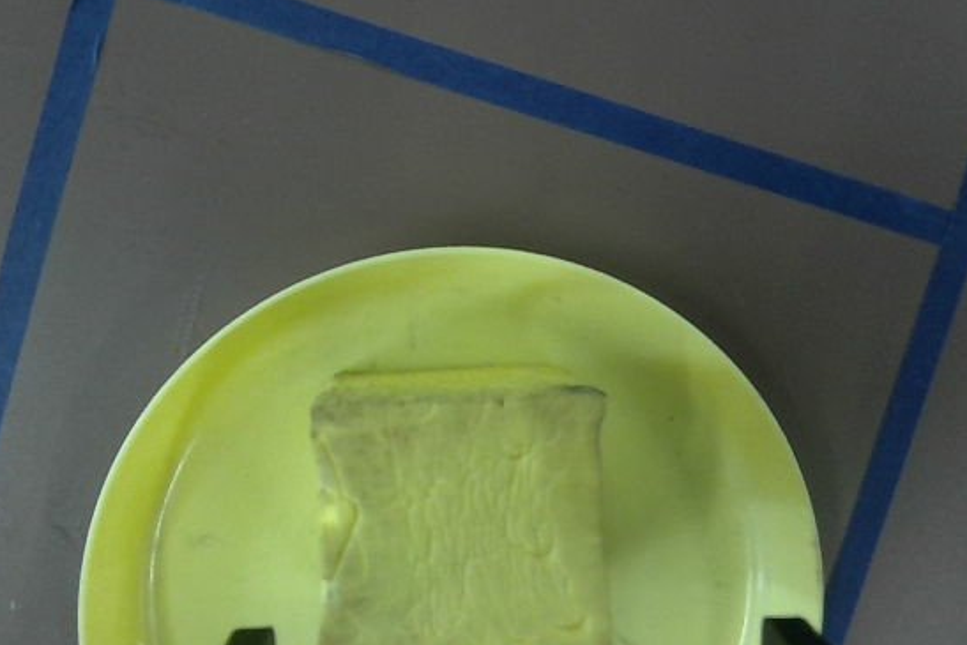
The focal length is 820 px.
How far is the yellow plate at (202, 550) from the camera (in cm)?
20.9
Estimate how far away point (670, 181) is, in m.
0.22
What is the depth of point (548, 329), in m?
0.21
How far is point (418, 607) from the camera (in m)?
0.18
